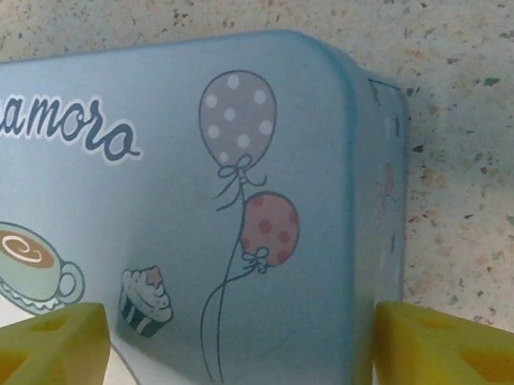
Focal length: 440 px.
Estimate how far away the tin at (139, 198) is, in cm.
9.3
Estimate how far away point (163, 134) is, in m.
0.08
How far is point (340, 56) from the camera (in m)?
0.07
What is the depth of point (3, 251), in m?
0.12
